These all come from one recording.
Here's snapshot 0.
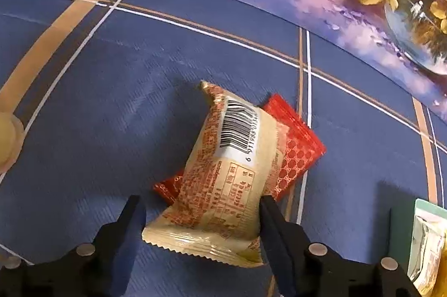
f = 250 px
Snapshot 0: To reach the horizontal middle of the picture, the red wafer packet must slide left.
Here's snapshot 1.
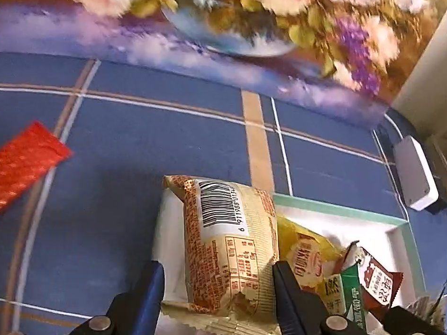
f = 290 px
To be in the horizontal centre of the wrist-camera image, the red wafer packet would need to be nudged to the right.
